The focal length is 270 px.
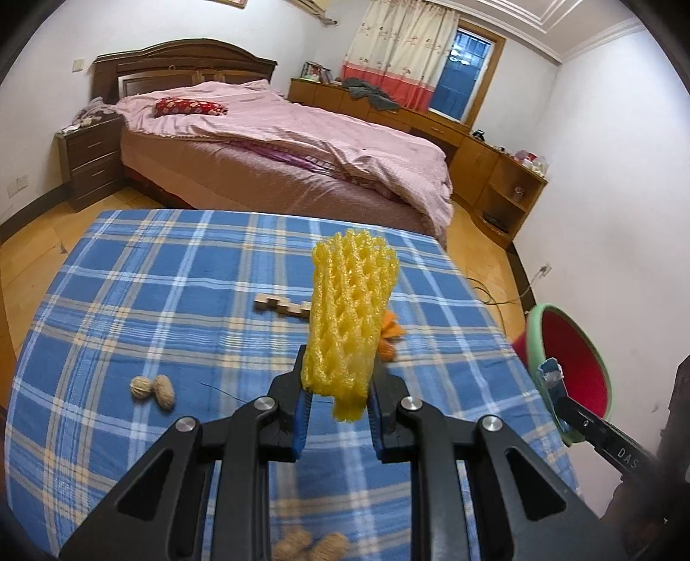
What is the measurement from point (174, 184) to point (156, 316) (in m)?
1.180

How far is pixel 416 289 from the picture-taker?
12.72 inches

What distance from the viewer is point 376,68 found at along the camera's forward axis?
8.284ft

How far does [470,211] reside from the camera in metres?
2.553

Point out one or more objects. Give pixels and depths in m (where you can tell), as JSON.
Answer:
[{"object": "yellow foam mesh fruit sleeve", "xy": [350, 322]}, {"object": "blue plaid tabletop", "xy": [173, 276], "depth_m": 0.230}, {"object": "small notched wooden block", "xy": [283, 304], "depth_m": 0.235}]

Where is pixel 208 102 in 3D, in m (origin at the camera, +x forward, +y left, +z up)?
(1.061, 0.730, 1.002)

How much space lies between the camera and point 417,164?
1.035 meters

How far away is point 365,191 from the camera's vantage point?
2.682 ft

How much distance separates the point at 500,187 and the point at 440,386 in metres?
2.698

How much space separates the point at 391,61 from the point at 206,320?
363.5cm

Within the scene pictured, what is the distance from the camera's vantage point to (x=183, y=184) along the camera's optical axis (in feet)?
3.318

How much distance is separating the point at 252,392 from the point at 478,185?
2989mm

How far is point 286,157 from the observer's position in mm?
855

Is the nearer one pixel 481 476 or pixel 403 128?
pixel 481 476

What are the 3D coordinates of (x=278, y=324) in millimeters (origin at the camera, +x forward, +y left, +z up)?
(229, 56, -34)

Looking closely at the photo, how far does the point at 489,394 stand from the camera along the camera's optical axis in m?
0.226

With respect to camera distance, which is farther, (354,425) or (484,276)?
(484,276)
